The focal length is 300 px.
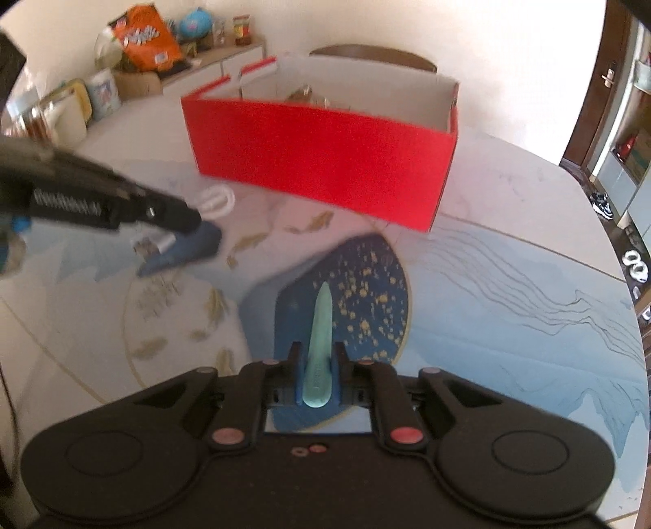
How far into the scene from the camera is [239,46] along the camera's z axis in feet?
2.97

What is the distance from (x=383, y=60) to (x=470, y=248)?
0.93m

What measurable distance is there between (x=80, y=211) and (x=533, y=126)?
1.30 meters

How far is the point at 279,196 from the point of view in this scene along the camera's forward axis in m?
0.31

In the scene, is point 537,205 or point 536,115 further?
point 536,115

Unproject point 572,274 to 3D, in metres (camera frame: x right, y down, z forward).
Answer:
(0.280, -0.003, 0.248)

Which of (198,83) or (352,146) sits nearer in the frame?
(352,146)

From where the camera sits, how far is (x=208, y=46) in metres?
0.94

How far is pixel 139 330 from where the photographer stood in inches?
8.36

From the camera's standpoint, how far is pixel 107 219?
11.0cm

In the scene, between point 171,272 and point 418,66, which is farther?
point 418,66

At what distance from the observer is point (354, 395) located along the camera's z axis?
0.10m

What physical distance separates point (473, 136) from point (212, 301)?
1.562ft

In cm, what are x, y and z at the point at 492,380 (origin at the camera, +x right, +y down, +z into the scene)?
(12.7, 7.6, 18.7)

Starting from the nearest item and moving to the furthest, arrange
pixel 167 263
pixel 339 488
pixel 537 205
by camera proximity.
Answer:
pixel 339 488, pixel 167 263, pixel 537 205

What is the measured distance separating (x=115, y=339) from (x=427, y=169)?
29.1cm

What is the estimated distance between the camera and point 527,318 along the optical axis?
0.717 feet

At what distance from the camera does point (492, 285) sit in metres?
0.24

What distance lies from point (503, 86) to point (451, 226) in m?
0.97

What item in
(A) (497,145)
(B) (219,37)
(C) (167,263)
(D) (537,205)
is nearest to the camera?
(C) (167,263)

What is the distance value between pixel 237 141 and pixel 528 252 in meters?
0.32

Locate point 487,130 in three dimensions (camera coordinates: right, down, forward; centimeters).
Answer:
(65.4, -57.3, 94.2)

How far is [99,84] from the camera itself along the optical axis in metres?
0.50
